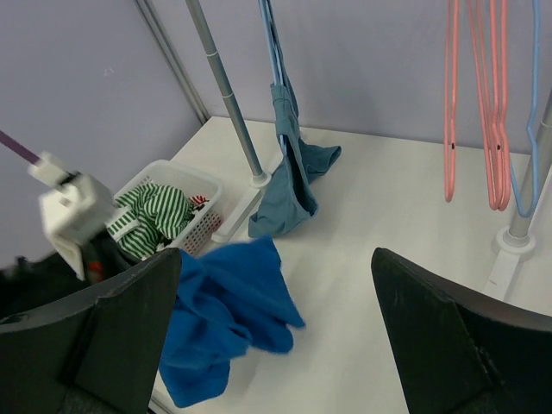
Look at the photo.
Need depth of the surface at (169, 154) from the camera. Measure in centimeters. A rough figure will do. -> 106
How far is the surface at (537, 252) located from the surface at (169, 154)? Measure in centimeters. A rough figure will do. -> 96
How far apart are the surface at (341, 345) and the surface at (455, 13) in real space, point to point? Measure in centimeters. A rough figure will do. -> 56
the depth at the surface at (455, 13)? Measure in centimeters. A rough figure will do. -> 53
dist the surface at (161, 146) to the surface at (299, 15)? Measure in centimeters. A rough figure will do. -> 56
Could you figure out which of the surface at (341, 345) and the surface at (150, 280) is farther away? -> surface at (341, 345)
Tell me the distance from the viewpoint to the surface at (299, 15). Measure in centimeters. A rough figure will do. -> 69
